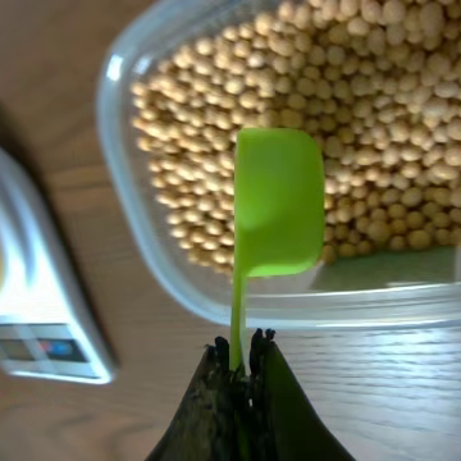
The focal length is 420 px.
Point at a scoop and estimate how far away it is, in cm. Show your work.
Pixel: (278, 161)
Opposite edges: (235, 248), (321, 250)
Apparent span = √((321 − 235)² + (250 − 248)²) = 86 px
Actual span ≈ 2.3 cm
Distance from the camera = focal length × actual span ÷ apparent span = 420 × 2.3 ÷ 86 = 11.2 cm
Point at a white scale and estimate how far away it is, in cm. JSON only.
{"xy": [42, 337], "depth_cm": 34.1}
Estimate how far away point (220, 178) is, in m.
0.161
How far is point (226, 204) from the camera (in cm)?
16.2
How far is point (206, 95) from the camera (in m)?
0.152
